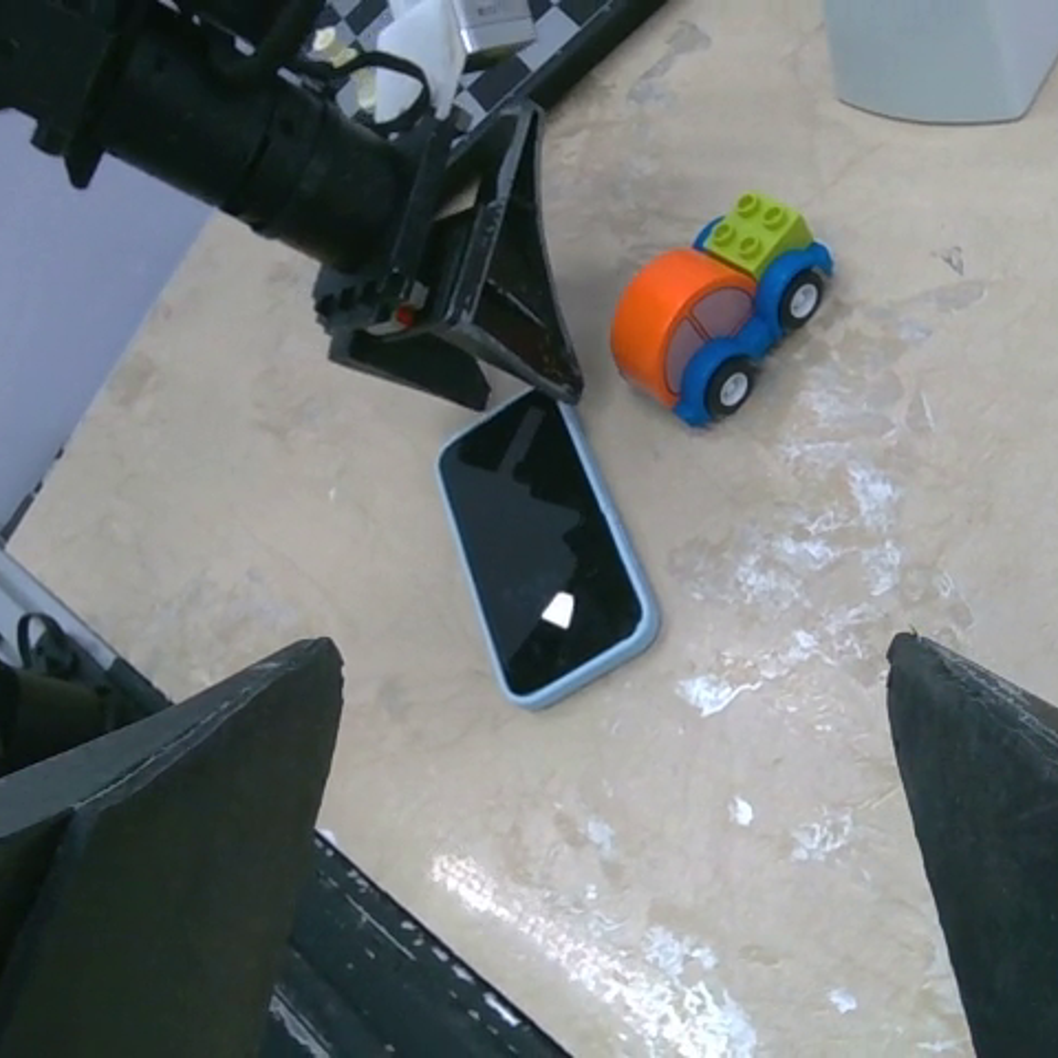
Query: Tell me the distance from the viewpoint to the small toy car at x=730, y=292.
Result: 39 centimetres
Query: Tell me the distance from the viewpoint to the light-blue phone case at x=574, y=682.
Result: 40 centimetres
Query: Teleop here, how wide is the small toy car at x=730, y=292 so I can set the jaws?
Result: 6 centimetres
